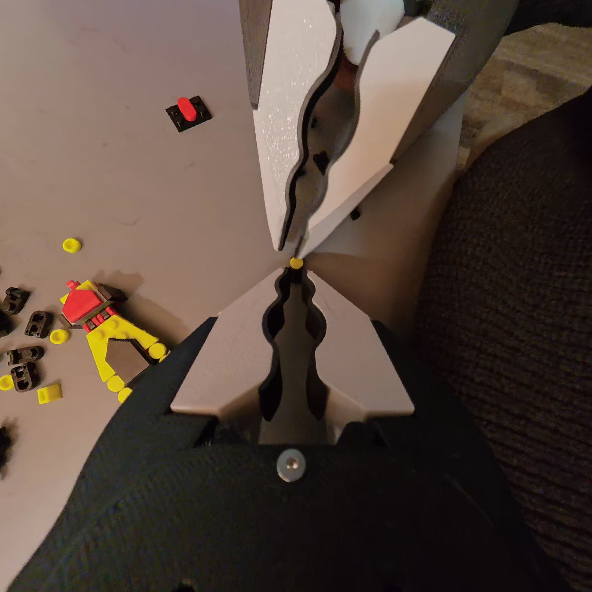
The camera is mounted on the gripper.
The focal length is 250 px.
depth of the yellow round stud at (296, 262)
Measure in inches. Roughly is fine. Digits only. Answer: 6
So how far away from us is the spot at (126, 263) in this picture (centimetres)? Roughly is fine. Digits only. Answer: 15
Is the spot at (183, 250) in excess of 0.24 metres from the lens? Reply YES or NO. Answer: NO
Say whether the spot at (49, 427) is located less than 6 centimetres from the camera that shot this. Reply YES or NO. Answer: NO
